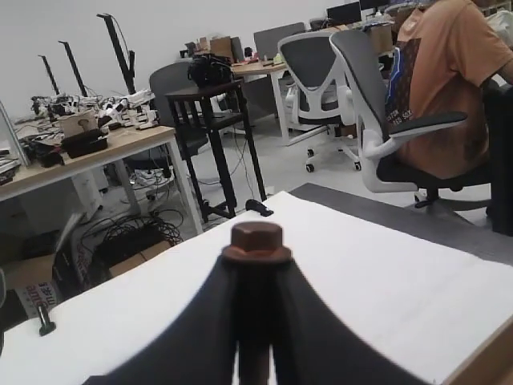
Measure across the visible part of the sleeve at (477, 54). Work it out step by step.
Actual size: about 18.8 cm
Edge pixels: (453, 25), (493, 73)
Size in pixels = sqrt((493 - 453)^2 + (73 - 25)^2) = 62 px
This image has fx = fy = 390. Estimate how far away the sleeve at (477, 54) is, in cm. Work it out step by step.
Depth = focal length * actual size / size in pixels = 390 * 18.8 / 62 = 118.3 cm
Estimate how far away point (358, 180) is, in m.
2.461
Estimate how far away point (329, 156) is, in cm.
300.8
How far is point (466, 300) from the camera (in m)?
0.443
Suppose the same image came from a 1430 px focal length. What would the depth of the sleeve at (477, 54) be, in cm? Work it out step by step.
Depth = focal length * actual size / size in pixels = 1430 * 18.8 / 62 = 433.6 cm
